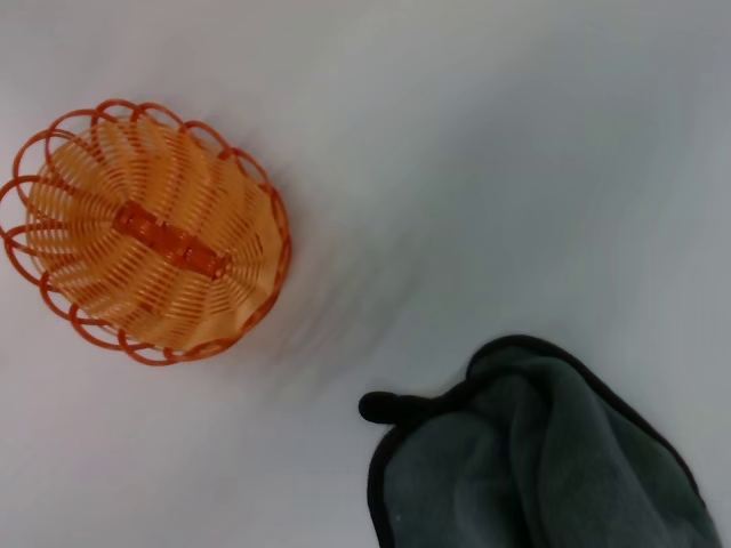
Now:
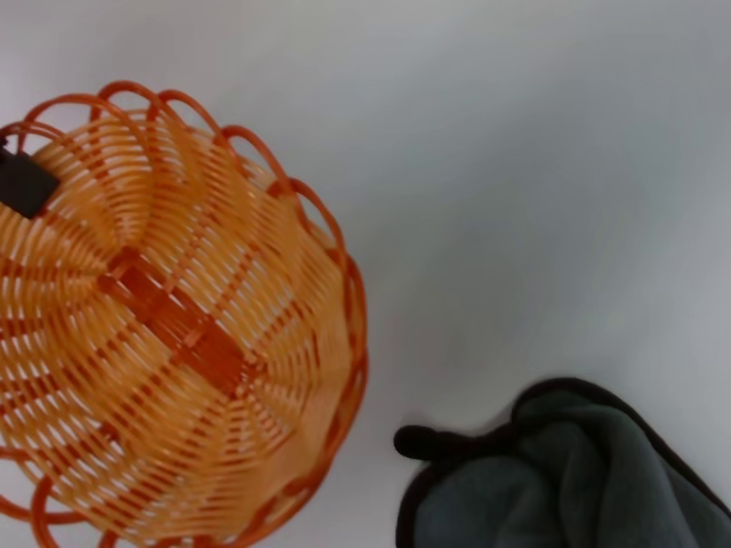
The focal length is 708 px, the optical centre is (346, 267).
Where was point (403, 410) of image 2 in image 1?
[367, 381]
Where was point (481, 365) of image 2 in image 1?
[436, 332]
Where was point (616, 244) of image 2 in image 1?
[552, 209]
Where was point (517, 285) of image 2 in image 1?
[465, 255]
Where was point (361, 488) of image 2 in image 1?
[333, 457]
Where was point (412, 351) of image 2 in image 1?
[372, 324]
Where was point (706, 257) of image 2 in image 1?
[636, 213]
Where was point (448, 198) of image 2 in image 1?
[394, 178]
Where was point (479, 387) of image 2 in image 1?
[436, 353]
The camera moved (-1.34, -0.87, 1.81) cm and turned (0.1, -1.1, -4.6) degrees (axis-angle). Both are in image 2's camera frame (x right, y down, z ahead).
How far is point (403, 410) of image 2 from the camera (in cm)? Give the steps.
Same point in image 1: (367, 381)
Lens distortion: small
Corrected for the turn = (367, 381) rotated by (-0.1, 1.1, 4.6) degrees = (371, 384)
Shift in x = 371 - 403 = -32 px
Pixels from centre = 371 - 346 = 25 px
Depth = (focal length * move right - pixels from centre * move ahead) / shift = (708 * (-1.34) - 25 * 1.81) / (-32) = (-948.72 - 45.25) / (-32) = -993.97 / (-32) = 31.1 cm
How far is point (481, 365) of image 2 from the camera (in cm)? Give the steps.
Same point in image 1: (436, 332)
Lens distortion: small
Corrected for the turn = (436, 332) rotated by (-0.1, 1.1, 4.6) degrees = (444, 341)
Shift in x = 444 - 481 = -37 px
Pixels from centre = 444 - 346 = 98 px
Depth = (focal length * move right - pixels from centre * move ahead) / shift = (708 * (-1.34) - 98 * 1.81) / (-37) = (-948.72 - 177.38) / (-37) = -1126.1 / (-37) = 30.4 cm
